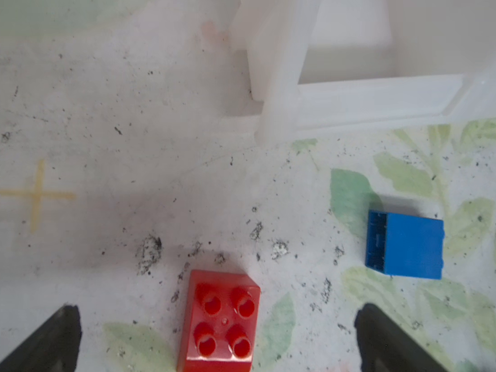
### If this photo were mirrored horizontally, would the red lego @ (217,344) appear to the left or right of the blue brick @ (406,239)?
right

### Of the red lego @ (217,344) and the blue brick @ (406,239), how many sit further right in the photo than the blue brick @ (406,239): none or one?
none

